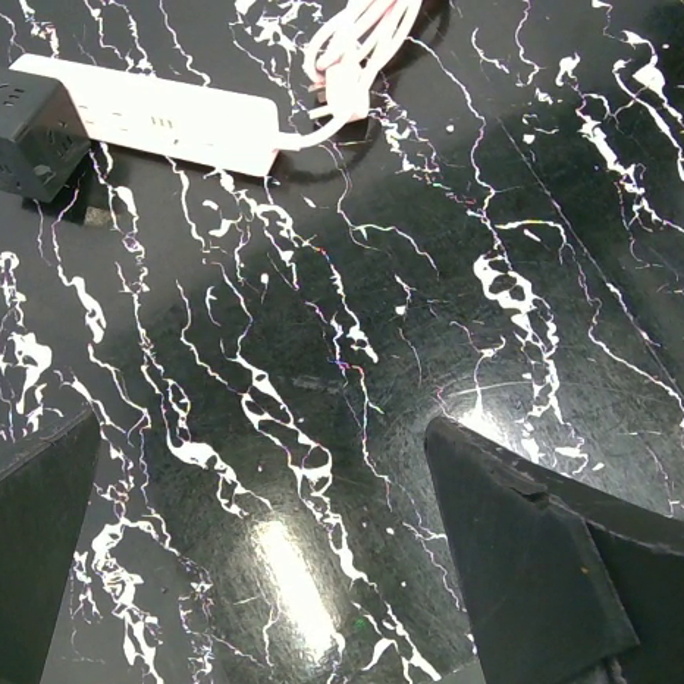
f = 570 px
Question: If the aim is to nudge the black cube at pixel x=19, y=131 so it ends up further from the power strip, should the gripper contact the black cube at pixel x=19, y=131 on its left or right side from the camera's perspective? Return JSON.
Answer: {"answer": "right"}

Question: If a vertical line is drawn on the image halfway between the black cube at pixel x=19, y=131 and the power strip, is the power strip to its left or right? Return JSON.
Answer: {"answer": "right"}

